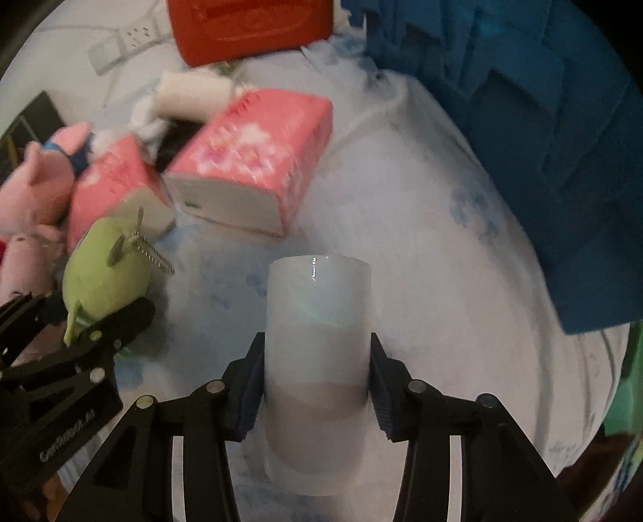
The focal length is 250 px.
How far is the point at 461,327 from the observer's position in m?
0.150

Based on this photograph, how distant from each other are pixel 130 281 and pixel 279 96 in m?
0.187

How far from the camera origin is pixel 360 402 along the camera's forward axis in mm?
93

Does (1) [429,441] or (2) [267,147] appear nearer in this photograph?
(1) [429,441]

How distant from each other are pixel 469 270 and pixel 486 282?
0.061ft

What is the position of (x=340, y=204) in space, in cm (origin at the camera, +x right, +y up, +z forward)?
(1.7, 5.2, 18.4)

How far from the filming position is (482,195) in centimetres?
19.2

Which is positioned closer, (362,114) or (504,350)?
(504,350)

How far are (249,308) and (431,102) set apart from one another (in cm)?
30.2

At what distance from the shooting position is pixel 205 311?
0.150 metres

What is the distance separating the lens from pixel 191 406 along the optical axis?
65mm

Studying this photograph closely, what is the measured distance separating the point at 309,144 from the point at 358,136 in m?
0.081

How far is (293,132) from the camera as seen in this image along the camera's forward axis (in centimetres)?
15.3

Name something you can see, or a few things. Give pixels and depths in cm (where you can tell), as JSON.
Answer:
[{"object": "cloth-covered worktop", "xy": [422, 240], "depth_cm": 17.5}, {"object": "small metal chain", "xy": [150, 250]}]

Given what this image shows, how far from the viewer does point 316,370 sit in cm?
8.9

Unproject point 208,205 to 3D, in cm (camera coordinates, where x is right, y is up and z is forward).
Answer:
(-7.8, 4.8, 16.1)

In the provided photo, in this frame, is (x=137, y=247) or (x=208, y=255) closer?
(x=137, y=247)

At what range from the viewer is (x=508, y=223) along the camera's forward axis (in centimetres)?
18.2
